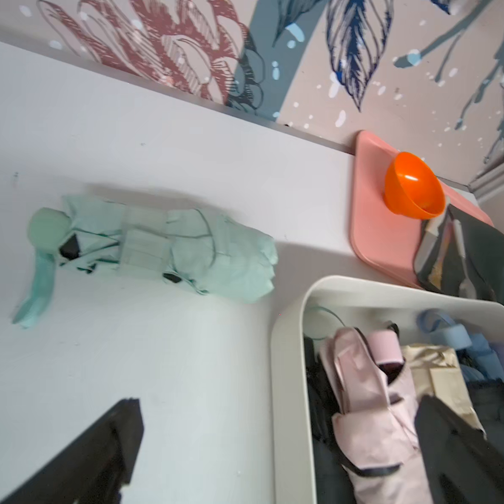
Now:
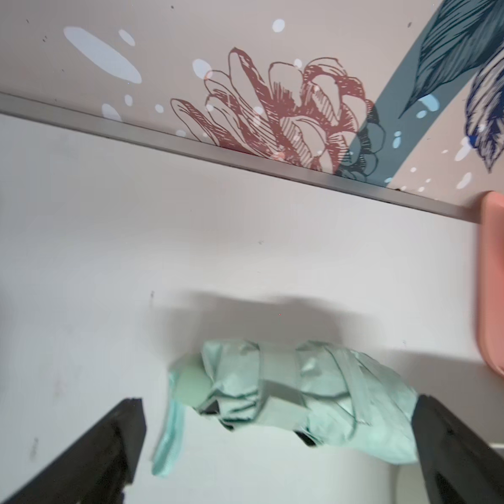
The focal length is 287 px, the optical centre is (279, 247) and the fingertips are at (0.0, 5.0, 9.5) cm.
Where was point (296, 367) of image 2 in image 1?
[163, 217]
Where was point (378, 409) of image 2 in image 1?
[238, 246]
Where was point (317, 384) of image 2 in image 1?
[181, 229]
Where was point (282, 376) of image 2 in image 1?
[147, 222]
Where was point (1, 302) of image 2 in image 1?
out of view
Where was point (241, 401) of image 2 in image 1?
[102, 238]
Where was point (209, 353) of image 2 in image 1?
[70, 199]
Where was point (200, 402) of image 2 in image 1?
[57, 240]
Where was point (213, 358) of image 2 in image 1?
[74, 203]
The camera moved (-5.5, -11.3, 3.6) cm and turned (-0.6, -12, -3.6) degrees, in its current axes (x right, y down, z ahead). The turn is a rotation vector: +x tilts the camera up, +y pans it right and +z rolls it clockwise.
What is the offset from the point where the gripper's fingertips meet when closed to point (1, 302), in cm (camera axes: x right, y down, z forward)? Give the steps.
Same point in image 1: out of view, so can't triangulate
Estimated depth: about 21.8 cm
Right of the camera: about -21.2 cm
Down from the camera: about 3.9 cm
From the fingertips = (right, down, depth) - fingertips = (-21.2, 3.9, 21.8) - (0.0, 5.0, 9.5) = (-21.2, -1.1, 12.3) cm
If I closed now, would that point be between the fingertips? no
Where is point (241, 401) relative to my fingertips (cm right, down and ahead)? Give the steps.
Same point in image 1: (102, 238)
Lens distortion: small
Without the rotation = (102, 238) rotated by (0.6, 12, 3.6) degrees = (177, 228)
Disparity in y = 228 - 401 = -173 px
Pixels from centre = 228 - 247 = -19 px
Depth = (focal length * move down - pixels from centre * move ahead) / disparity = (287 * (-11.3) - (-19) * 3.6) / (-173) = (-3243.1 - (-68.4)) / (-173) = -3174.7 / (-173) = 18.4 cm
Right of the camera: about -2.4 cm
Down from the camera: about 9.3 cm
From the fingertips = (right, down, depth) - fingertips = (-2.4, 9.3, 18.4) - (0.0, 5.0, 9.5) = (-2.4, 4.3, 8.9) cm
If I closed now, would that point be between the fingertips? no
